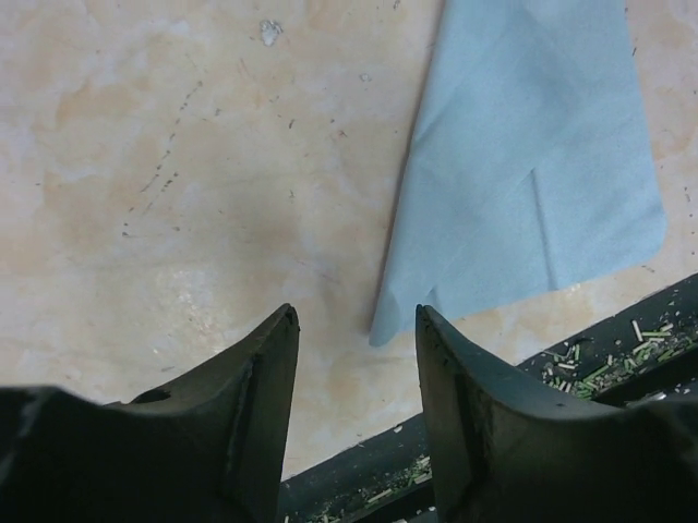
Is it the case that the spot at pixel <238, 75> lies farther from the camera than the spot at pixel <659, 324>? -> no
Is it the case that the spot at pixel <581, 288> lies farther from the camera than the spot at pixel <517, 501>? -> yes
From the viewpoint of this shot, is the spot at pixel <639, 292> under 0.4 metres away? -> yes
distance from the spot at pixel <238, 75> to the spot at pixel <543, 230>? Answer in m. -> 0.134
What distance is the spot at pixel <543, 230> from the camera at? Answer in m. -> 0.171
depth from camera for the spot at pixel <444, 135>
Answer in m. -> 0.165
